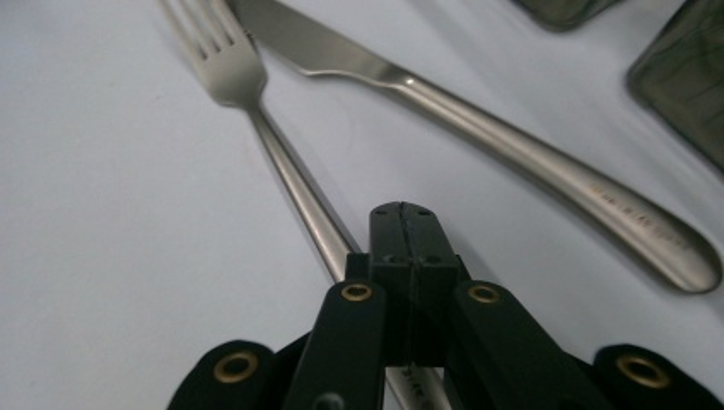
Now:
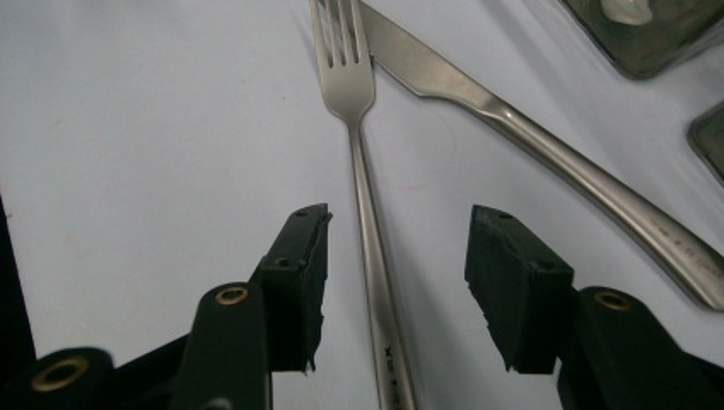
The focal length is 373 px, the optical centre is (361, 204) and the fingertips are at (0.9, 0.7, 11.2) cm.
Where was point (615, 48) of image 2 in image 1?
[530, 1]
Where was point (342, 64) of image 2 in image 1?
[216, 51]
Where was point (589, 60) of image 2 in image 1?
[504, 17]
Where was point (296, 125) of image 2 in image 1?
[171, 125]
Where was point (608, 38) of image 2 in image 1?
out of view
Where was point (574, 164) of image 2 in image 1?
[493, 130]
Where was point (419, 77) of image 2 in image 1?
[304, 54]
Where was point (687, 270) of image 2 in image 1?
[644, 244]
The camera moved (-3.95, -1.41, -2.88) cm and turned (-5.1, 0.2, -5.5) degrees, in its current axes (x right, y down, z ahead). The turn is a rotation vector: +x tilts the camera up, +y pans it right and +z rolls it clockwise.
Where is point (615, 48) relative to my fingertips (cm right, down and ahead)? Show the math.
Match in image 1: (530, 1)
Lens distortion: small
Without the rotation = (530, 1) rotated by (5.1, -0.2, 5.5) degrees = (559, -25)
Disparity in y = -25 - 48 = -73 px
Pixels from centre = -25 - 204 = -229 px
Depth = (focal length * move down - pixels from centre * move ahead) / disparity = (373 * (-1.41) - (-229) * (-2.88)) / (-73) = (-525.93 - 659.52) / (-73) = -1185.45 / (-73) = 16.2 cm
Right of the camera ~ 11.2 cm
Down from the camera ~ -6.9 cm
From the fingertips = (right, down, depth) - fingertips = (11.2, -6.9, 16.2) - (0.9, 0.7, 11.2) = (10.3, -7.6, 5.0) cm
Between the fingers? no
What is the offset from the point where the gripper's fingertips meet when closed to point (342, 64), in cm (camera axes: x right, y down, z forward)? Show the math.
Match in image 1: (216, 51)
Lens distortion: small
Without the rotation = (216, 51) rotated by (5.1, -0.2, 5.5) degrees = (226, -4)
Disparity in x = 226 - 342 = -116 px
Pixels from centre = 226 - 361 = -135 px
Depth = (focal length * move right - pixels from centre * move ahead) / disparity = (373 * (-3.95) - (-135) * (-2.88)) / (-116) = (-1473.35 - 388.8) / (-116) = -1862.15 / (-116) = 16.1 cm
Right of the camera = (x - centre x) * depth / focal length = (342 - 361) * 16.1 / 373 = -0.8 cm
Down from the camera = (y - centre y) * depth / focal length = (64 - 204) * 16.1 / 373 = -6.0 cm
From the fingertips = (right, down, depth) - fingertips = (-0.8, -6.0, 16.1) - (0.9, 0.7, 11.2) = (-1.7, -6.7, 4.9) cm
Between the fingers? no
